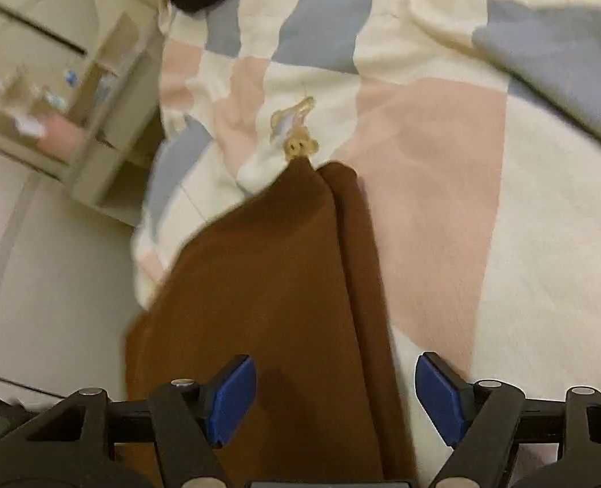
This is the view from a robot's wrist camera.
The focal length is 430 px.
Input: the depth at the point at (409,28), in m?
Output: 0.271 meters
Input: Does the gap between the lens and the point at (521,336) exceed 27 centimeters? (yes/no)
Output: No
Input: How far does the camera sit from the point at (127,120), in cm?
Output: 112.8 centimeters
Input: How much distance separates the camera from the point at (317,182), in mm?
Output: 219 millimeters
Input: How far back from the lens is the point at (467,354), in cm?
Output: 15.1 centimeters
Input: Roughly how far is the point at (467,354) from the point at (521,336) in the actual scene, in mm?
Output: 22 millimeters
